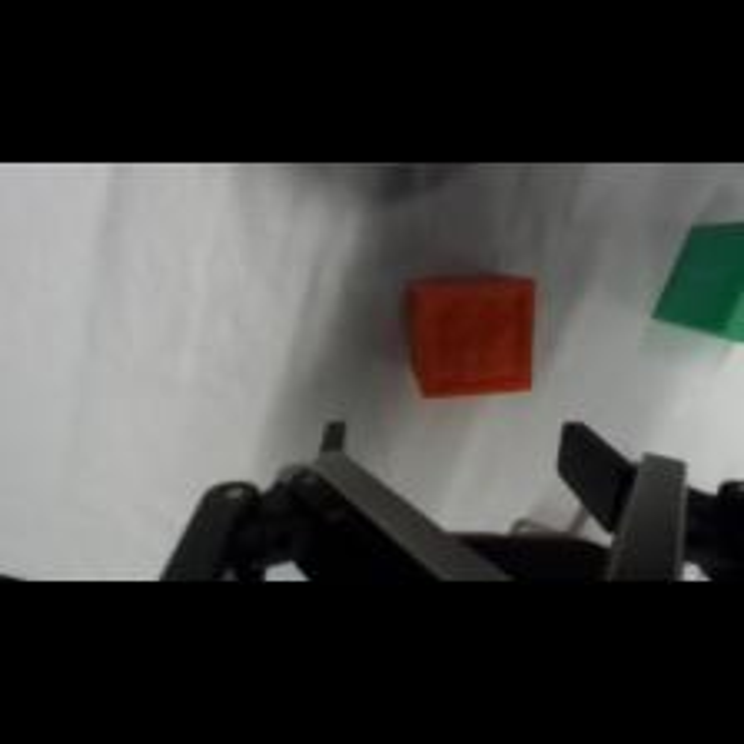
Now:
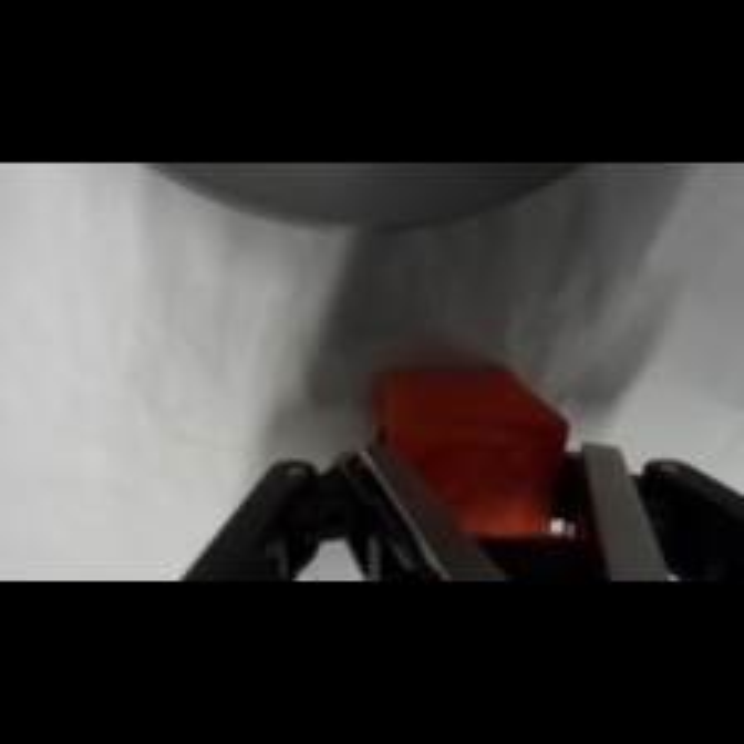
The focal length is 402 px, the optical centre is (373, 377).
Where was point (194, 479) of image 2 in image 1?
[259, 378]
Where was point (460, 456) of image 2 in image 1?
[448, 316]
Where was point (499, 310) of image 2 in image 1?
[474, 245]
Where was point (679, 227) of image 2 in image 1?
[588, 185]
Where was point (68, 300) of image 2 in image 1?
[181, 243]
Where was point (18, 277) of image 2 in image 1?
[150, 228]
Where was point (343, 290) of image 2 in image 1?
[368, 233]
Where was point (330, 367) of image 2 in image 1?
[359, 288]
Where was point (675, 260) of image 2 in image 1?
[589, 208]
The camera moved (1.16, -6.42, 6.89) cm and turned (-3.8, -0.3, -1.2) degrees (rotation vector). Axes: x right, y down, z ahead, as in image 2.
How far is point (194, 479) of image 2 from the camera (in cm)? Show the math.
Same point in image 1: (259, 378)
Lens distortion: small
With the camera's turn undone = (259, 378) rotated by (3.8, 0.3, 1.2) degrees = (261, 349)
Parallax in y = 349 - 479 = -130 px
Pixels from centre = 349 - 377 = -28 px
Depth = (focal length · move down - pixels from centre · move ahead) / parallax = (402 · (-6.42) - (-28) · 6.89) / (-130) = (-2580.84 - (-192.92)) / (-130) = -2387.92 / (-130) = 18.4 cm
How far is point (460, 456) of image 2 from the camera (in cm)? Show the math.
Same point in image 1: (448, 316)
Lens distortion: small
With the camera's turn undone = (448, 316) rotated by (3.8, 0.3, 1.2) degrees = (453, 290)
Parallax in y = 290 - 456 = -166 px
Pixels from centre = 290 - 377 = -87 px
Depth = (focal length · move down - pixels from centre · move ahead) / parallax = (402 · (-6.42) - (-87) · 6.89) / (-166) = (-2580.84 - (-599.43)) / (-166) = -1981.41 / (-166) = 11.9 cm
